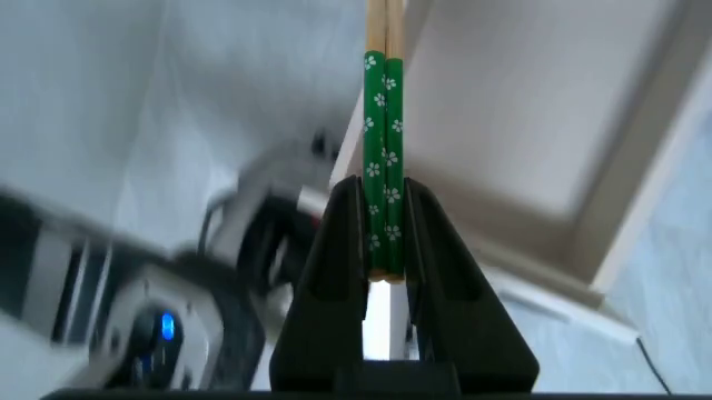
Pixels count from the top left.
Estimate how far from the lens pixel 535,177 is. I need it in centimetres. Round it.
56 centimetres
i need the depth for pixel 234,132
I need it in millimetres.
1112 millimetres
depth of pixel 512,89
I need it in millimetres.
565 millimetres
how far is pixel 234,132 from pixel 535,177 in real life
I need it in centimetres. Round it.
87 centimetres
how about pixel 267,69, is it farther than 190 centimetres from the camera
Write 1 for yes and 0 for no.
0
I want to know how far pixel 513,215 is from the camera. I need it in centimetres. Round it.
57 centimetres
